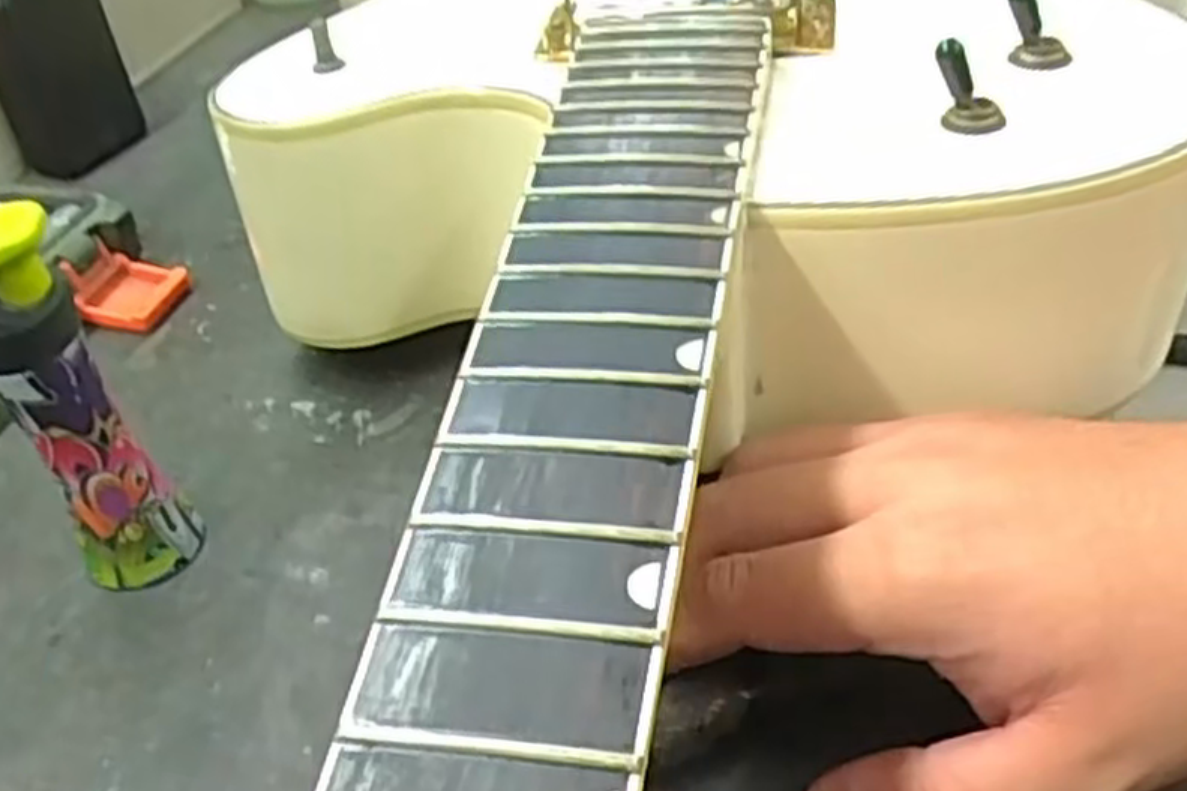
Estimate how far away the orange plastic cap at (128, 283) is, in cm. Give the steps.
Edge pixels: (65, 270), (181, 303)
True span: about 5.0 cm
Apparent span = sqrt((181 - 65)^2 + (303 - 270)^2) = 121 px
Focal length: about 1110 px
Distance = focal length * true span / apparent span = 1110 * 5.0 / 121 = 45.9 cm
